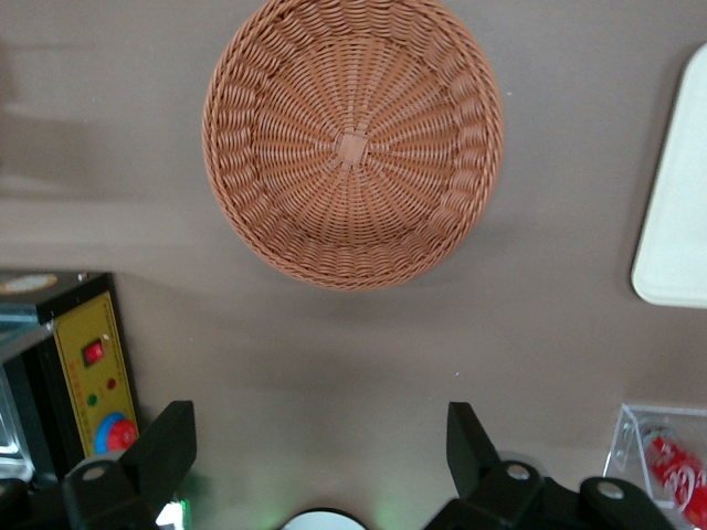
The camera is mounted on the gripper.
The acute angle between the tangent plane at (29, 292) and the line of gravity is 1°.
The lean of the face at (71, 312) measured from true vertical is 3°.
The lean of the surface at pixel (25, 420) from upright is 89°.
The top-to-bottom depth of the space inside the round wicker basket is 4.8 centimetres.
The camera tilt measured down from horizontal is 71°.
